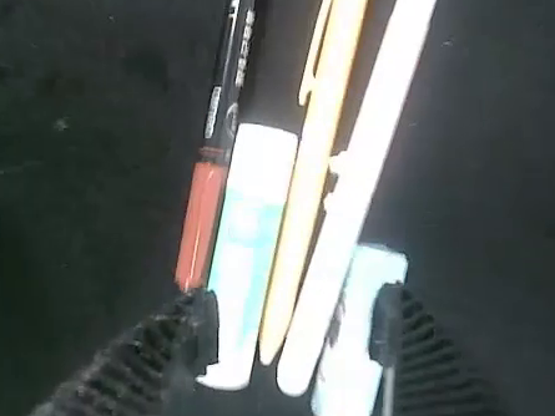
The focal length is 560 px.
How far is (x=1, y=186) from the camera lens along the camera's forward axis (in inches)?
7.64

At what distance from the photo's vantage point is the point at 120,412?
0.090 m

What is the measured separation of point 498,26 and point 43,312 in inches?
7.40

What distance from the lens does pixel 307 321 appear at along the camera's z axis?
0.194 metres

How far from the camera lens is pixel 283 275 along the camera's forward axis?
190 mm

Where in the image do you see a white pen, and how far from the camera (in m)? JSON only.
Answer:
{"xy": [369, 150], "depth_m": 0.192}

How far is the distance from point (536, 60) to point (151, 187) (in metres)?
0.142

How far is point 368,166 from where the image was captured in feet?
0.630

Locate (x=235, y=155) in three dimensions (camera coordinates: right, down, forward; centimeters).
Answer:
(-1.4, -1.7, 18.5)

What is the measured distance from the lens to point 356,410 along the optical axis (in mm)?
199

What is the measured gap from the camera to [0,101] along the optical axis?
0.193 metres

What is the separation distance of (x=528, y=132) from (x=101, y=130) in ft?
0.490

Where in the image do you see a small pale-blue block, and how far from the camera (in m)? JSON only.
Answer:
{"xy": [356, 339], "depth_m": 0.192}

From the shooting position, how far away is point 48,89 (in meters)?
0.194

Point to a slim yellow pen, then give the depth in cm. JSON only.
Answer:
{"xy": [319, 126], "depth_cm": 19.0}

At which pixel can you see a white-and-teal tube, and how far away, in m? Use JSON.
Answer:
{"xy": [246, 239], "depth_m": 0.182}

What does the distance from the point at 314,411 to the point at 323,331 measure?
0.109 feet

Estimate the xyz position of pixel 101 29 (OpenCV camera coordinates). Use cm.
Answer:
(-6.0, -6.1, 19.4)
